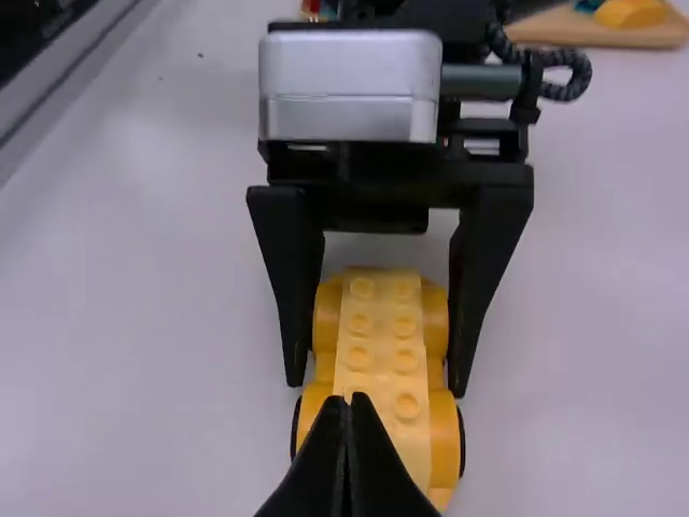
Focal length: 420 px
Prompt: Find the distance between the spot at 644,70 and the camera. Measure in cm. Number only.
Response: 35.6

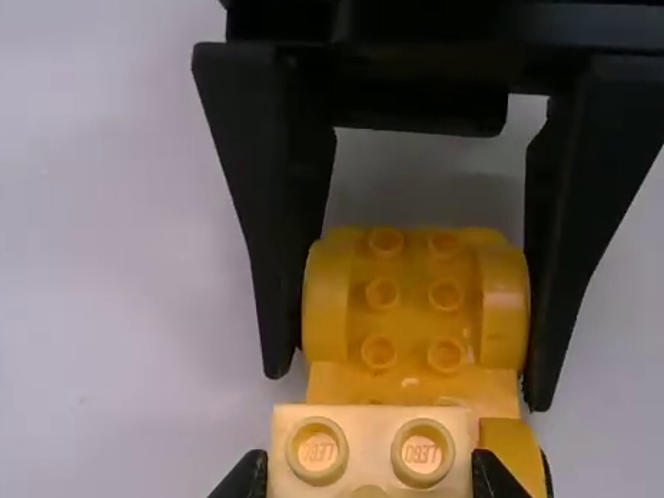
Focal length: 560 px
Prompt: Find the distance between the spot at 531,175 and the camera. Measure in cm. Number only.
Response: 14.2

